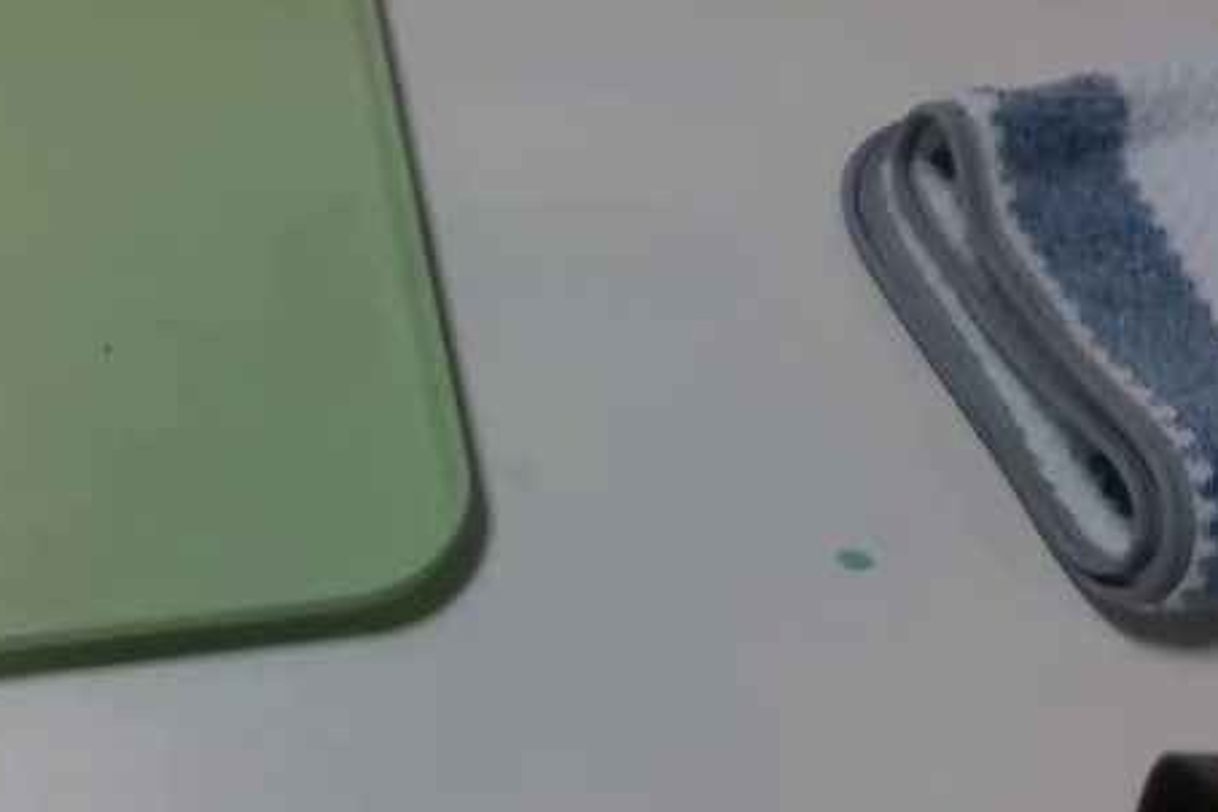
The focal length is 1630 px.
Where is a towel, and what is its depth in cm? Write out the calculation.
Location: (1076, 243)
Opposite edges: (1070, 79), (1070, 574)
Size in the image = 574 - 79 = 495 px
Actual size ≈ 13.0 cm
Depth = focal length × actual size / size in the image = 1630 × 13.0 / 495 = 42.8 cm
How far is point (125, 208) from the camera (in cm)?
44.1
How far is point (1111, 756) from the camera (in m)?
0.38
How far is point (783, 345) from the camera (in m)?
0.43
